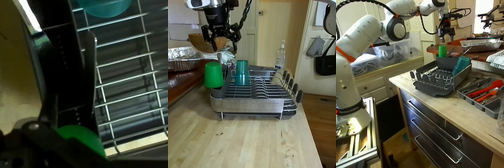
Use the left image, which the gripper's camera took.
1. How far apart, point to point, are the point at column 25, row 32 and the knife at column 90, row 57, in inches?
Around 3.7 inches, point to point.
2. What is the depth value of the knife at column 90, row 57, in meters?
It's roughly 0.209 meters from the lens.
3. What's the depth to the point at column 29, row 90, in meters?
The camera is 0.427 meters from the point at column 29, row 90.
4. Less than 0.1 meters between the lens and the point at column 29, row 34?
No
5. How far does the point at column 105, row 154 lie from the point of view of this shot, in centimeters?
Around 26.7 centimeters.
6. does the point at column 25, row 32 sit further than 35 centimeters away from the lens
No
